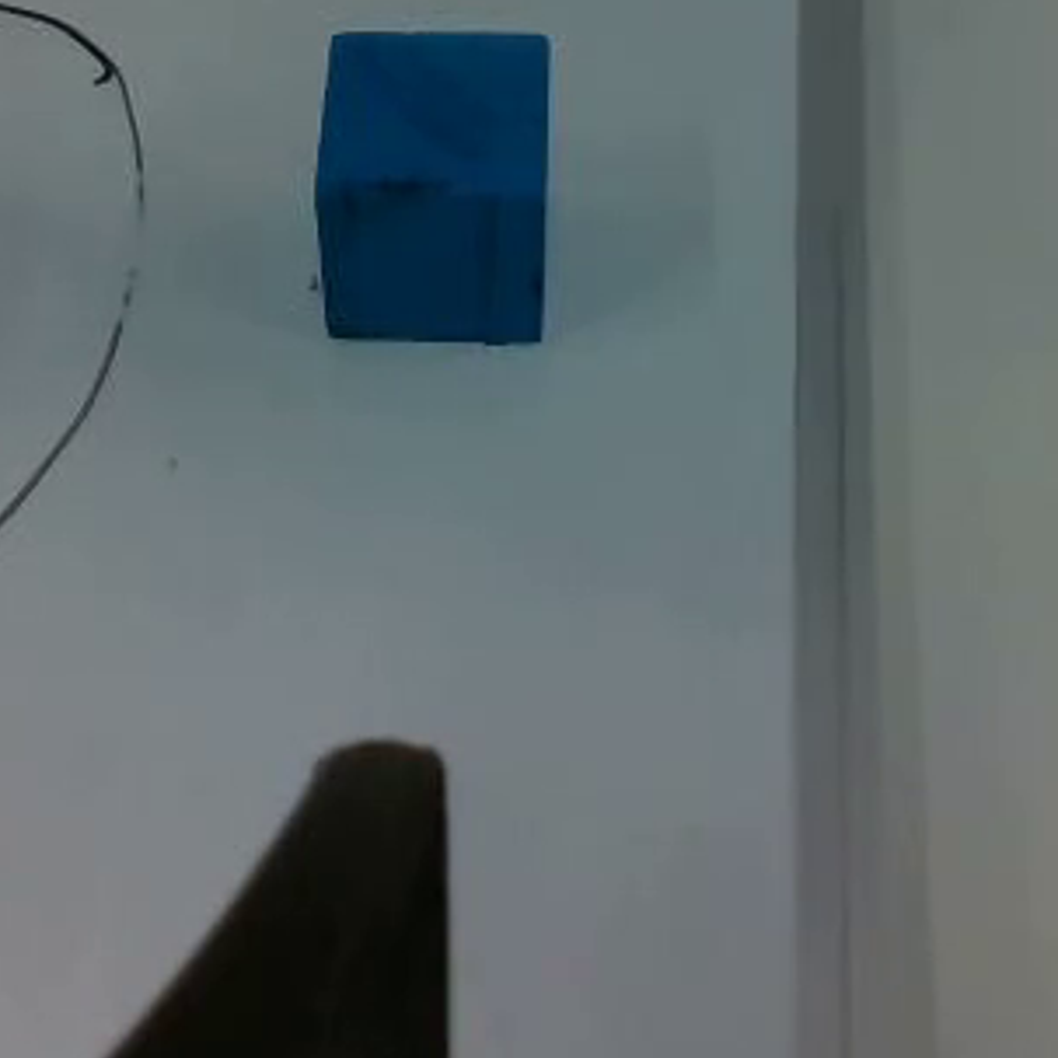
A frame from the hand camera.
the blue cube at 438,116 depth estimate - 450 millimetres
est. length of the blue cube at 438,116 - 67 millimetres
